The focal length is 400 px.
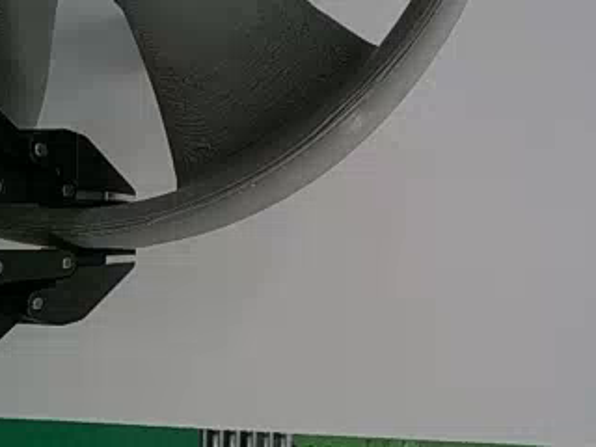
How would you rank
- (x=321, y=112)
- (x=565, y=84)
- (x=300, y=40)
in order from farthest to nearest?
(x=565, y=84) > (x=300, y=40) > (x=321, y=112)

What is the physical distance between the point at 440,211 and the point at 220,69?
194mm

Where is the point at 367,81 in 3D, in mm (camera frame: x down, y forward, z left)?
(-40, 114, -20)

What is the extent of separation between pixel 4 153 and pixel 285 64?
0.298ft

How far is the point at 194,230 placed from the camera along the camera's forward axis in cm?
12.6

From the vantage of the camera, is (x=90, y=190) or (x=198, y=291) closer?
(x=90, y=190)

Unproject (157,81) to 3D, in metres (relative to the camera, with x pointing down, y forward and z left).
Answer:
(-0.051, 0.145, 0.051)

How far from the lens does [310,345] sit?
11.18 inches

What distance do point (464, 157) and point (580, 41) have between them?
0.114 meters

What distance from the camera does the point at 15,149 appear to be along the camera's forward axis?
0.112m

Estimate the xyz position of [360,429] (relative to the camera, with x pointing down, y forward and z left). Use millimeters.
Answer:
(146, 283, -44)

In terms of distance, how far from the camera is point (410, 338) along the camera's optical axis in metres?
0.282

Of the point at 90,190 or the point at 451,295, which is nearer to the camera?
the point at 90,190

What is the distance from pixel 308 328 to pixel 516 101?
21.7 centimetres

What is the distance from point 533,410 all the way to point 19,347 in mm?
372

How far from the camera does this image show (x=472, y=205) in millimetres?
281

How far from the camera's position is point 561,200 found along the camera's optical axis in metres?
0.279

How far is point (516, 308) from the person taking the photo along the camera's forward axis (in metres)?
0.279

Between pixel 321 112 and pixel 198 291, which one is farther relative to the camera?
pixel 198 291

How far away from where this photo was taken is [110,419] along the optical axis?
0.288m

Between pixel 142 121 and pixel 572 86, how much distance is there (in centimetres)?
30.5

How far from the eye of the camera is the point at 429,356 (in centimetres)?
28.1

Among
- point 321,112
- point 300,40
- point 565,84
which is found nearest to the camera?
point 321,112
